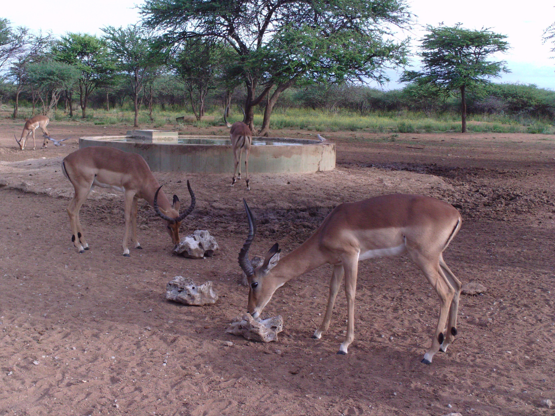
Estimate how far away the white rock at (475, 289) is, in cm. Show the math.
Opposite edges: (461, 289), (487, 289)
True size ≈ 27.0 cm
Apparent size = 487 - 461 = 26 px
Focal length ≈ 500 px
Depth = focal length · true size / apparent size = 500 · 27.0 / 26 = 519.2 cm
